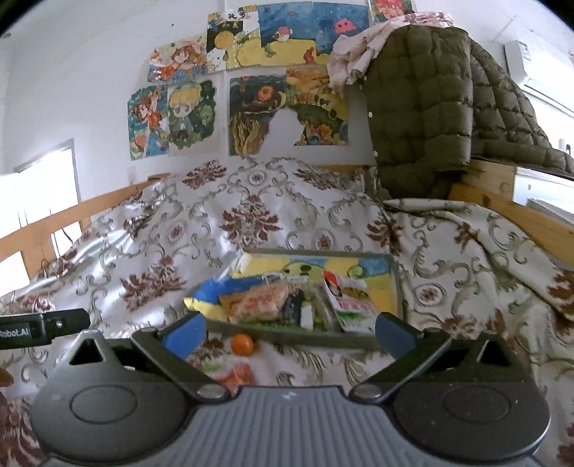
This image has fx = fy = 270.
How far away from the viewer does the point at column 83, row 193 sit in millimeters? 1227
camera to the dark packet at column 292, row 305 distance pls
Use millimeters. 458
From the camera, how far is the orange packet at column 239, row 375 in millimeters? 304
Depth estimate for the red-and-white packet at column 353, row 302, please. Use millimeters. 422
